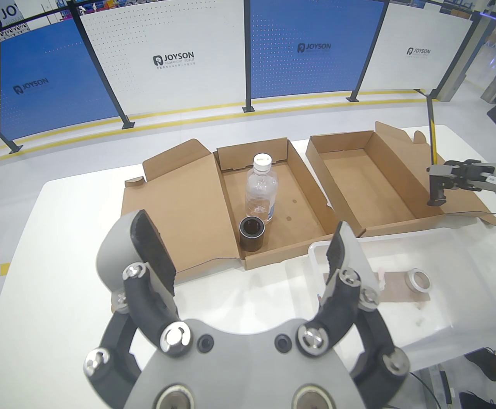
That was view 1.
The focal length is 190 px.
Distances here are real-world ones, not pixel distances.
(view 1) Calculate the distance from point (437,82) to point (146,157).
I get 4.15 m.

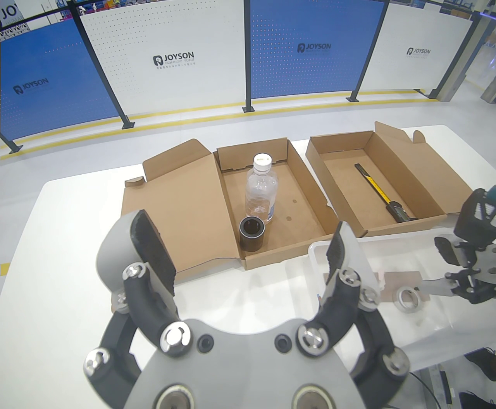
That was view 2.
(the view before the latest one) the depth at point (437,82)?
Roughly 2.42 m from the viewpoint.

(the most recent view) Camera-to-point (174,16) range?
It's 1.54 m away.

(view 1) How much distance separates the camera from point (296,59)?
About 2.01 m.

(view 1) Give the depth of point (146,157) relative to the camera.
Depth: 1.87 m.

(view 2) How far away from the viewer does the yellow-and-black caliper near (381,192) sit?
0.49 m from the camera.

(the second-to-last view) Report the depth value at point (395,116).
Around 2.23 m.

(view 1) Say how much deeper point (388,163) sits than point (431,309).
Point (388,163) sits 0.18 m further back.

